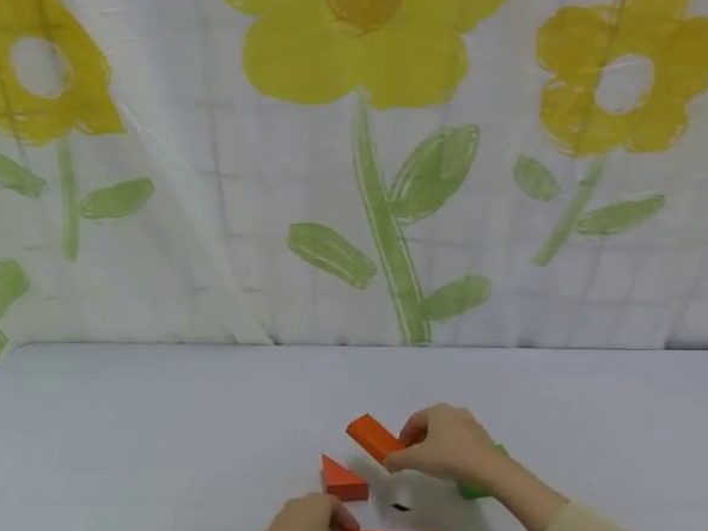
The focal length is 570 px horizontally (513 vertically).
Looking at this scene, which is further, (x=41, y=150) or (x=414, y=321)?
(x=414, y=321)

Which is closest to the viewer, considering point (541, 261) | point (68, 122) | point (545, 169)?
point (68, 122)

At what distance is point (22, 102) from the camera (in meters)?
0.53

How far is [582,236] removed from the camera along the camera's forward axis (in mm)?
656

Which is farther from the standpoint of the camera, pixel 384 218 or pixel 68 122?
pixel 384 218

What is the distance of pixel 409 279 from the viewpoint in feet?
2.26

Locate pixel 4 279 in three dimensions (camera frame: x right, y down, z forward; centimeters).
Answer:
(-41.6, 1.9, 65.1)

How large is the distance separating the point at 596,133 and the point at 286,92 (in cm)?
31.8

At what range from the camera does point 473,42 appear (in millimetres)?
528

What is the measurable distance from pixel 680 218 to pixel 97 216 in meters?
0.65

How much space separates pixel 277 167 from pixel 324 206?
71 millimetres

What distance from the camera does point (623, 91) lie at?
56.0 cm

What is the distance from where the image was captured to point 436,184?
60.5cm

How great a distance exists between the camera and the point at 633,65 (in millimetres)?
545

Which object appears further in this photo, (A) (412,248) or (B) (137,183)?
(A) (412,248)

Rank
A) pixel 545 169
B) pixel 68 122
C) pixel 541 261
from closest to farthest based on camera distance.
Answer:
1. pixel 68 122
2. pixel 545 169
3. pixel 541 261

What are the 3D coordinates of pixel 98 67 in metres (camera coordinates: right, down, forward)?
(-0.246, -0.211, 0.524)

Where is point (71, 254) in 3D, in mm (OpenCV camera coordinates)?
(-329, -14, 640)

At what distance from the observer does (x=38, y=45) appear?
506 mm

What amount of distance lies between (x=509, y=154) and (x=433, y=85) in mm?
123

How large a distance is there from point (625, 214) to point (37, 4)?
0.64 meters

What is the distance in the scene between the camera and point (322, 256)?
665mm

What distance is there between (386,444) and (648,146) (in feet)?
1.39
